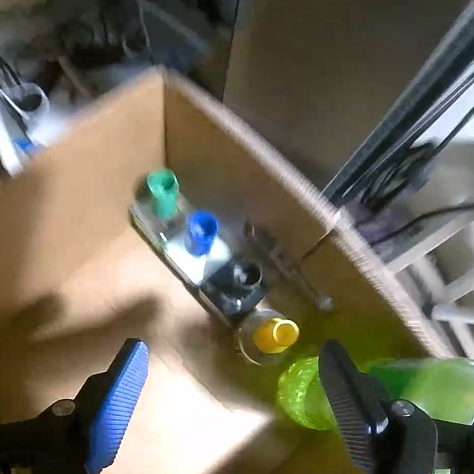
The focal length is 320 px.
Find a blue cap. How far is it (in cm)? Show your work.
Pixel: (202, 234)
Edge pixels: (185, 232), (217, 234)
Apparent size = √((217 − 185)² + (234 − 232)²) = 32 px
Physical size ≈ 2.4 cm
Depth = focal length × physical size / apparent size = 320 × 2.4 / 32 = 24.0 cm
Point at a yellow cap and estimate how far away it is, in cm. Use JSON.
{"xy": [273, 337], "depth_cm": 20.5}
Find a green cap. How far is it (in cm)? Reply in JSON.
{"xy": [162, 190], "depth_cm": 23.7}
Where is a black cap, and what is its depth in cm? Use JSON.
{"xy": [242, 283], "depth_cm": 24.9}
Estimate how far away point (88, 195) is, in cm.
20.8
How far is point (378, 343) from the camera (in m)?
0.189
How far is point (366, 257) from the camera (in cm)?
15.7
